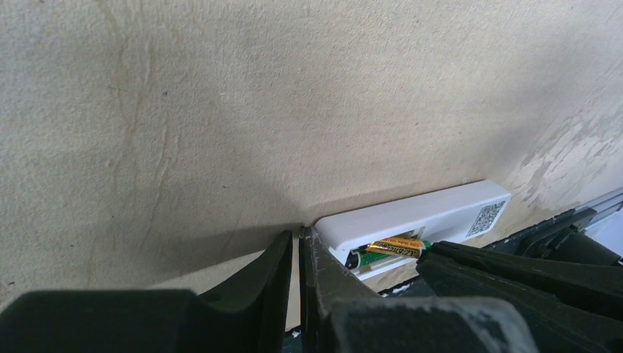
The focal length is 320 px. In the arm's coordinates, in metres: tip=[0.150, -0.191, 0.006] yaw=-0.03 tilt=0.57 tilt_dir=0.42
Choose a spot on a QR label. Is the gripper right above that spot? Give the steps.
QR label: at (489, 211)
Going straight down, the gripper lands at: (297, 227)
Offset right in the image: about 0.131 m
Offset up in the image: about -0.030 m, after correcting for the viewing angle (in raw pixels, the point is above the landing spot)
Image right, in the arm's axes = (cos(yaw), sin(yaw)) = (cos(-0.03), sin(-0.03)) = (1.000, -0.030)
Image up, in the arm's axes = (-sin(yaw), cos(yaw)) = (0.030, 1.000)
Move = offset right * image right + offset up * image up = 0.131 * (1.000, -0.030) + (-0.030) * (0.030, 1.000) = (0.130, -0.034) m
Target = tip + move = (0.150, -0.191) + (0.130, -0.034) = (0.280, -0.225) m
Length of the move = sqrt(0.130^2 + (-0.034)^2) = 0.134 m
Lined up (within 0.02 m)? 0.134 >= 0.02, so no
